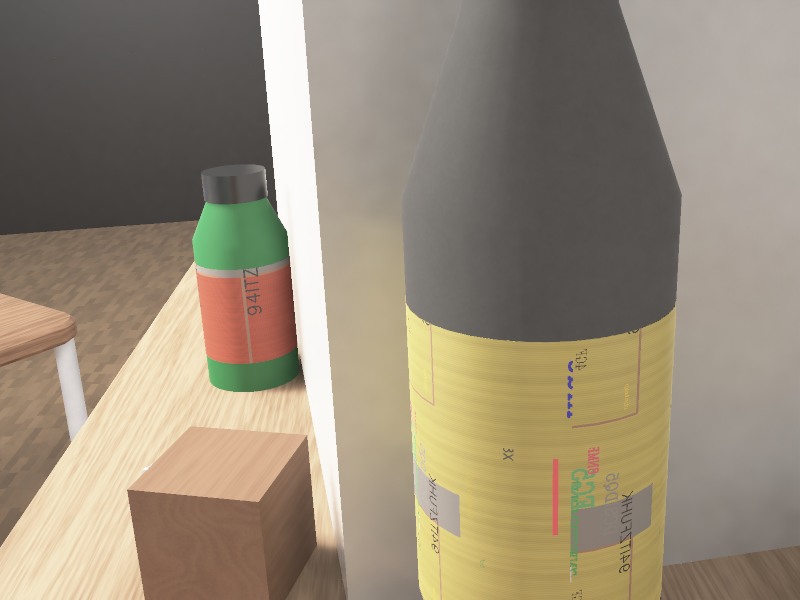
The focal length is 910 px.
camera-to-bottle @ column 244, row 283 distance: 0.427 m
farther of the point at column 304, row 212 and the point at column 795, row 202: The point at column 304, row 212
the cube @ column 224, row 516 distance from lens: 0.270 m
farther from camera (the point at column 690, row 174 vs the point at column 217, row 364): The point at column 217, row 364
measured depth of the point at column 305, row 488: 0.305 m
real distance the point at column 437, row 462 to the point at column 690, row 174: 0.116 m
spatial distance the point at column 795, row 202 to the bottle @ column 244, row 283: 0.248 m
